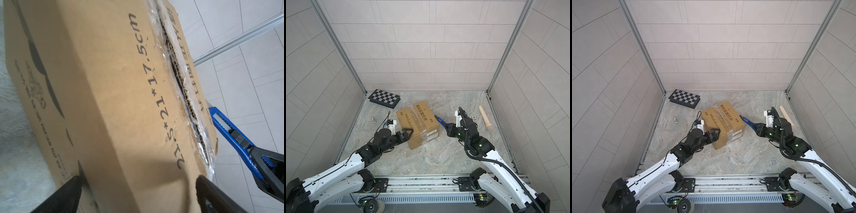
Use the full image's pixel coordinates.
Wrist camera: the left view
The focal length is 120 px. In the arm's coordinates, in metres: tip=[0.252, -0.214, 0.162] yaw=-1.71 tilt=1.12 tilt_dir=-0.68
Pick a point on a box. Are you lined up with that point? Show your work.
Box: pixel (121, 92)
Where the gripper would land if lowered straight down: (137, 181)
Gap right in the picture ≈ -0.044 m
Gap up in the picture ≈ 0.045 m
Picture right, in the arm's axes = (cos(yaw), sin(yaw)) = (cos(-1.71), sin(-1.71)) = (-0.139, -0.990)
Picture up, in the arm's axes = (-sin(yaw), cos(yaw)) = (0.990, -0.139)
Move = gap right * picture right + gap up * picture up = -0.044 * (-0.139, -0.990) + 0.045 * (0.990, -0.139) = (0.051, 0.037) m
Target = tip + move = (0.252, -0.214) + (0.051, 0.037) = (0.303, -0.177) m
Length of the move = sqrt(0.051^2 + 0.037^2) = 0.063 m
Lined up (within 0.02 m)? 0.063 >= 0.02, so no
